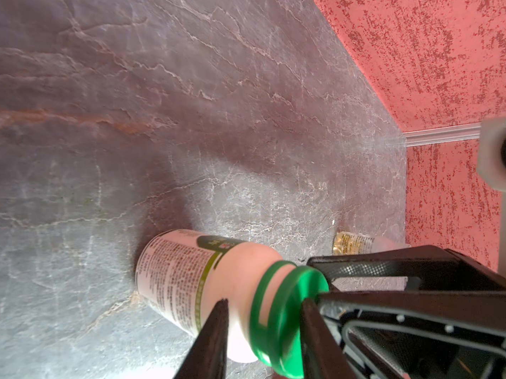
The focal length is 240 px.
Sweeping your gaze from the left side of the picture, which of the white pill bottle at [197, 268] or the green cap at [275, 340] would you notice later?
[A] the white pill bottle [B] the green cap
B
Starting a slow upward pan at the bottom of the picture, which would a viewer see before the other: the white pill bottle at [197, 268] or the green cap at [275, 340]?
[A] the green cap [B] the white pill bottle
A
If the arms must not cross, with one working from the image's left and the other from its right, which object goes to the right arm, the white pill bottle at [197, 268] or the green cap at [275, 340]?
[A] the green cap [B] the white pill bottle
A
